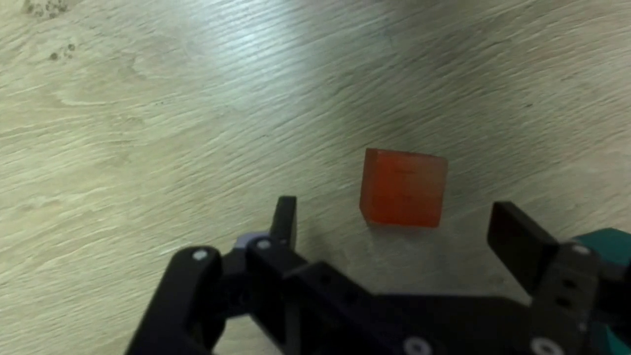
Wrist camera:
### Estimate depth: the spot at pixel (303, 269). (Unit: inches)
Approx. 3.8 inches

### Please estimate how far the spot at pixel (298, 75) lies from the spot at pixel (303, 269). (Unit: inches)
Approx. 6.1 inches

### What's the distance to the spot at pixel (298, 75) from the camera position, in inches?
Approx. 8.8 inches

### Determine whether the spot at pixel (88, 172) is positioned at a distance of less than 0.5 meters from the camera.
Yes

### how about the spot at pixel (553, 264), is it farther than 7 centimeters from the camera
Yes

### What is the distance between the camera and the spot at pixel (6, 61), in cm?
Approx. 23.0 centimeters

